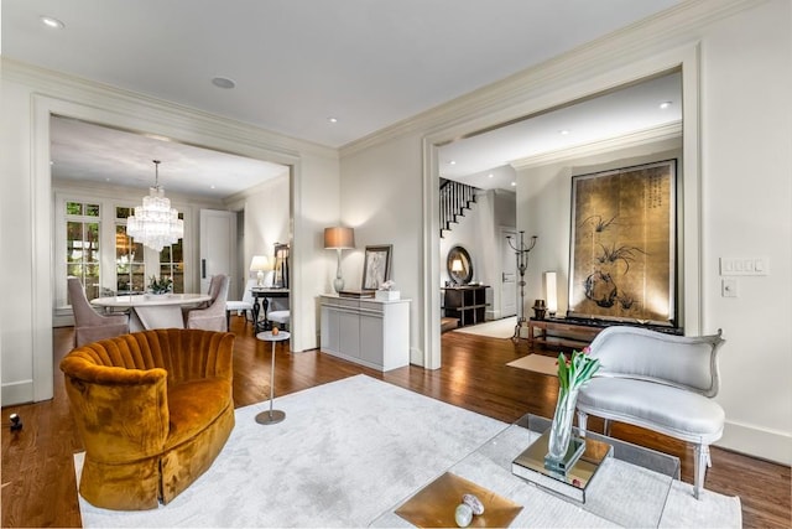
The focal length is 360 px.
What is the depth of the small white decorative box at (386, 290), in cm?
439.5
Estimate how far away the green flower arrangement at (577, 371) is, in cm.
174.4
